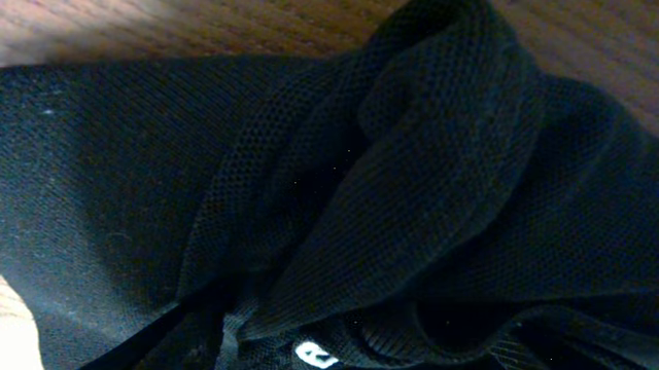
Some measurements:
Q: Find the distance between the dark cloth located at x=413, y=181 and the camera. I need it in centimetres.
A: In this image, the depth of the dark cloth located at x=413, y=181 is roughly 6.4 cm.
Q: What left/right and up/down correction puts the dark cloth located at x=413, y=181 dead ahead of the jaws, in centimetres?
A: Relative to where the gripper currently aims, the dark cloth located at x=413, y=181 lies 1.6 cm to the right and 4.5 cm up.
